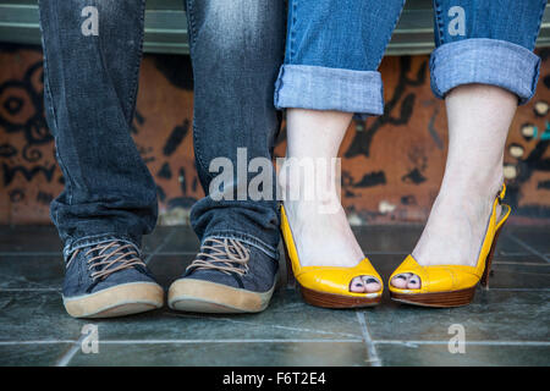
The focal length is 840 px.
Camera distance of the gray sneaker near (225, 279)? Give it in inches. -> 37.7 inches
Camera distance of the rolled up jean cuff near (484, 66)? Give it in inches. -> 38.7 inches
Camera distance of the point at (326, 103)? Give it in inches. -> 39.0 inches
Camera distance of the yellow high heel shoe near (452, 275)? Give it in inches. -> 38.3 inches
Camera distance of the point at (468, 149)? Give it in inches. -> 40.1 inches
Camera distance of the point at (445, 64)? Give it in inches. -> 40.0 inches
